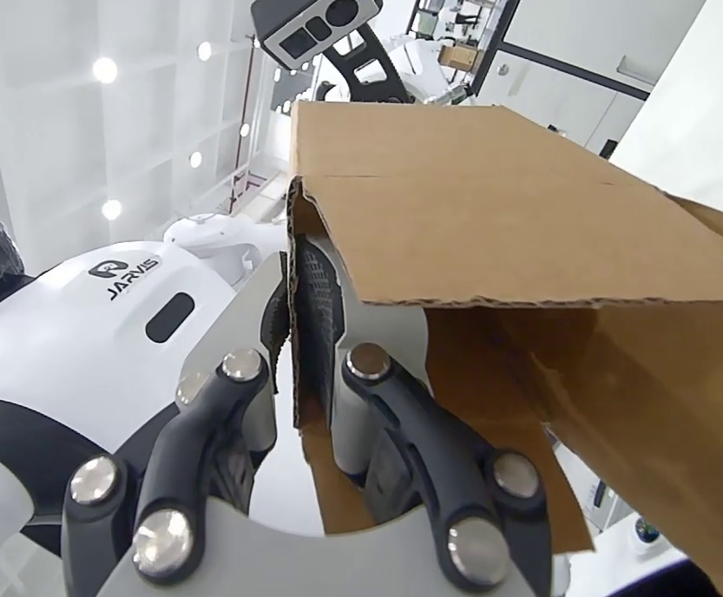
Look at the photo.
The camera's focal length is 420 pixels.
What's the 3D distance the surface at (x=720, y=117) to the surface at (x=266, y=552)?
I'd say 0.611 m.
closer to camera: the surface at (x=360, y=70) or the surface at (x=9, y=259)?
The surface at (x=360, y=70) is nearer the lens.
Less than 0.18 m from the camera: is that where the surface at (x=720, y=117) is? (yes/no)
no
Please tell me whether the surface at (x=266, y=552) or the surface at (x=29, y=195) is farther from the camera.
Farther: the surface at (x=29, y=195)
Estimate the real-world distance between the surface at (x=404, y=139) and the surface at (x=29, y=195).
Approximately 4.791 m.
Determine whether the surface at (x=160, y=216) is located at a distance greater than 10 m from the camera. (yes/no)
no
